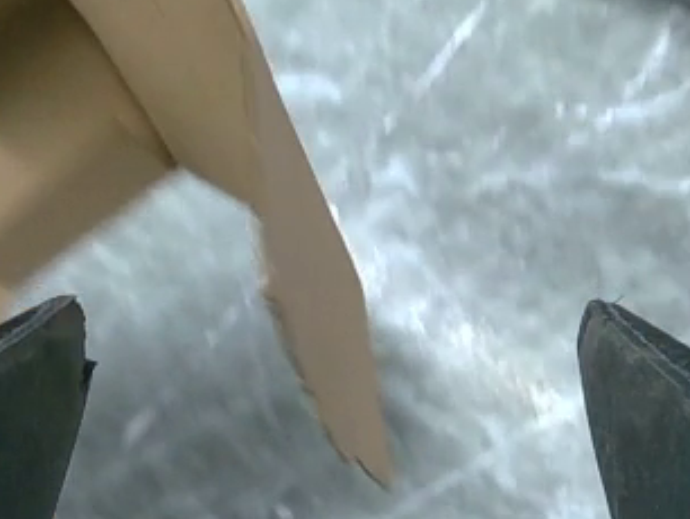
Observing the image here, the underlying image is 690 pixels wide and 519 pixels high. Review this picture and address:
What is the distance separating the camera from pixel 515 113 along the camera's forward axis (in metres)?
0.430

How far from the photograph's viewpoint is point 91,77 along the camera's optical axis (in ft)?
0.882

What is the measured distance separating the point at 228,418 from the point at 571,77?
23.2cm

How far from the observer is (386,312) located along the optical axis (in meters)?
0.414

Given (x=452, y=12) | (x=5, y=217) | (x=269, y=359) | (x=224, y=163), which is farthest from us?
(x=452, y=12)

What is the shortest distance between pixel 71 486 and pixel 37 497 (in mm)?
324

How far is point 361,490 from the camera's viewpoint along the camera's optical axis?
0.388m

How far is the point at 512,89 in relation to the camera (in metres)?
0.435

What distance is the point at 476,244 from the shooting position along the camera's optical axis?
1.351 feet

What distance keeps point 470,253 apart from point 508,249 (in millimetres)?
18

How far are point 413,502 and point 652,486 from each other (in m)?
0.278

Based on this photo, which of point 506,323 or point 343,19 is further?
point 343,19

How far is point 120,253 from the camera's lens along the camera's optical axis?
1.552ft

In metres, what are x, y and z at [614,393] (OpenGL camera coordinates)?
(0.039, -0.019, -0.130)

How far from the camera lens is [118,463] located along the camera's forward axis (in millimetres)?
429

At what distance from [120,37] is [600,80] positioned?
28.3cm

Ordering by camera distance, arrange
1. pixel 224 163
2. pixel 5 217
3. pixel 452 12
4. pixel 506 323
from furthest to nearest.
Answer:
pixel 452 12 > pixel 506 323 > pixel 5 217 > pixel 224 163

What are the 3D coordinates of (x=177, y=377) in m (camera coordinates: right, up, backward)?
(-0.081, -0.057, -0.435)

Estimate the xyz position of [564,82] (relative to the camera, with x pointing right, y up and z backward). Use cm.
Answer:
(10.7, 8.7, -42.7)

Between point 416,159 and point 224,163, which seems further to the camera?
point 416,159

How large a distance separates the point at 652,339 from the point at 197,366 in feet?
1.104

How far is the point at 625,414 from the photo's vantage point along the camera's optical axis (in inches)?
4.84
